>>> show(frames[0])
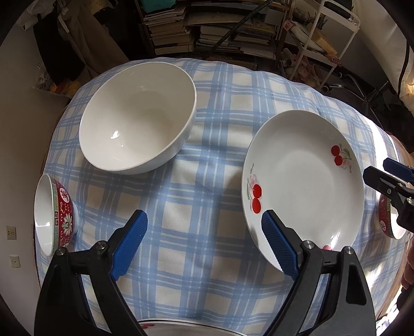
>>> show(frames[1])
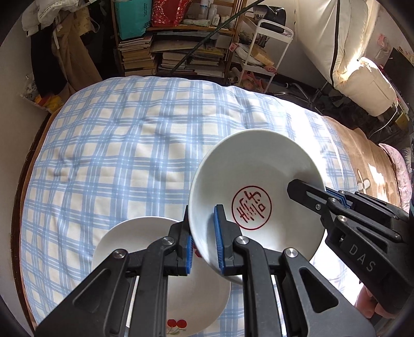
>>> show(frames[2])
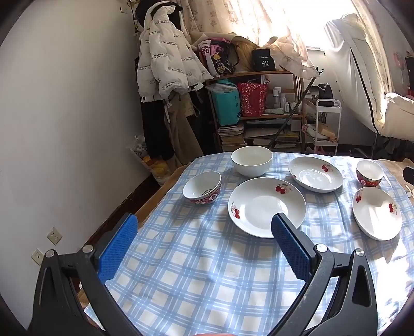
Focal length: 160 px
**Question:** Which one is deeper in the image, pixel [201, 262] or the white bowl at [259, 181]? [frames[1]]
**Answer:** pixel [201, 262]

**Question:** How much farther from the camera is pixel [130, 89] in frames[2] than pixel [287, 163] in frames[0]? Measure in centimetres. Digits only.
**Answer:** 93.6

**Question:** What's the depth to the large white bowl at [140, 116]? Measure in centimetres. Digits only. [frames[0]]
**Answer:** 19.4

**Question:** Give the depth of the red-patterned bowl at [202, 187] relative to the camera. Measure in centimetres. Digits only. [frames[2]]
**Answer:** 48.1

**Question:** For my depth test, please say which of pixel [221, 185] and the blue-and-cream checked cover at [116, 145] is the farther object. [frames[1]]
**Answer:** blue-and-cream checked cover at [116, 145]

